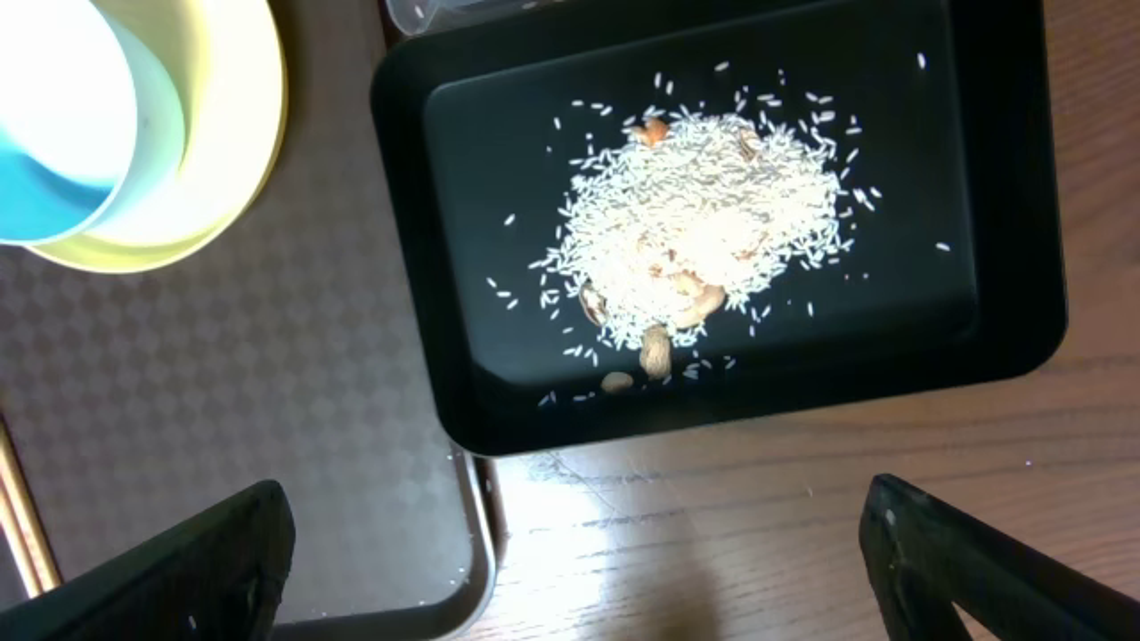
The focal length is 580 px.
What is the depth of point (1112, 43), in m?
0.255
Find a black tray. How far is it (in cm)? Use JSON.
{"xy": [948, 321], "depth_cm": 27.7}
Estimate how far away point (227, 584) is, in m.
0.082
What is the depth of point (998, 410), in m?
0.282
